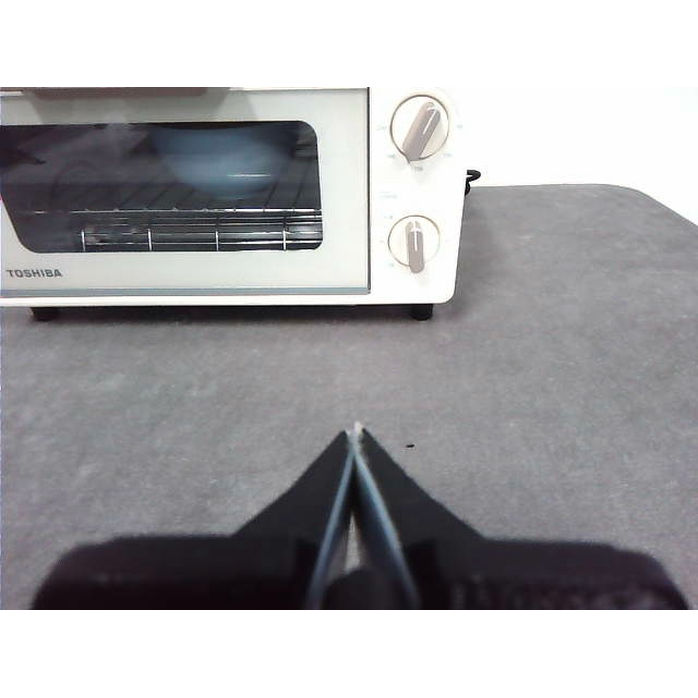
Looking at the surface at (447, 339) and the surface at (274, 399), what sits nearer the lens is the surface at (274, 399).
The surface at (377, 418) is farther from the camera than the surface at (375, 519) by 21.7 cm.
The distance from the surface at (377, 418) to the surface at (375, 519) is 21.8 cm.
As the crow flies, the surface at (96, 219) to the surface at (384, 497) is 33.9 cm.
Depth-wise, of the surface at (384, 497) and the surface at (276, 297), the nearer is the surface at (384, 497).
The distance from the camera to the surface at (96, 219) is 34.7 cm.
